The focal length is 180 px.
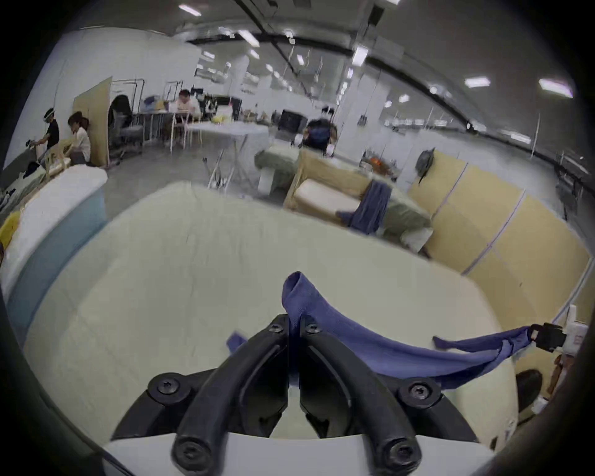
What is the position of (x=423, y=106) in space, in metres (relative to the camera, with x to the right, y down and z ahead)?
(5.058, -5.309, 4.503)

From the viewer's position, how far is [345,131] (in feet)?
16.868

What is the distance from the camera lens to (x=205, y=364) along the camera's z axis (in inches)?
9.23

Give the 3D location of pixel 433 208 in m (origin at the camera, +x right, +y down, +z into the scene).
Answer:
(1.875, -0.419, 1.940)

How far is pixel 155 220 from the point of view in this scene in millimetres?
456

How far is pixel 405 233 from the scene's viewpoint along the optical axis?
73.85 inches

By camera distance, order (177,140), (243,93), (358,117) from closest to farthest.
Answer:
(177,140)
(358,117)
(243,93)

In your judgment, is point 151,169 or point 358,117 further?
point 358,117

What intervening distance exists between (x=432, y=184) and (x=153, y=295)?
309.7 cm

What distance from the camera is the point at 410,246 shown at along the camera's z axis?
1.865 m

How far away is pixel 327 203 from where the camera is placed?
3.362ft

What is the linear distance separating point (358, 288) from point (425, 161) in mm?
2872

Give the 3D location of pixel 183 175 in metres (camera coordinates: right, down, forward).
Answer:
(-1.419, -0.789, 1.814)

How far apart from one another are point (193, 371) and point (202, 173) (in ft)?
7.607

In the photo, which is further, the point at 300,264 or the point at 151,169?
the point at 151,169

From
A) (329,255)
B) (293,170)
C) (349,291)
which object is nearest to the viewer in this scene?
(349,291)

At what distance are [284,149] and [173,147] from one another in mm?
2591

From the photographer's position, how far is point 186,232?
0.468 meters

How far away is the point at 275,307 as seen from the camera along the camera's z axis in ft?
1.237

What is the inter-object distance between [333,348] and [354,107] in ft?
21.601

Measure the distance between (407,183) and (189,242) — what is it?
11.364 ft

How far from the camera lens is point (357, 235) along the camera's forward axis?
0.743m

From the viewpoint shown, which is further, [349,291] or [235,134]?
[235,134]
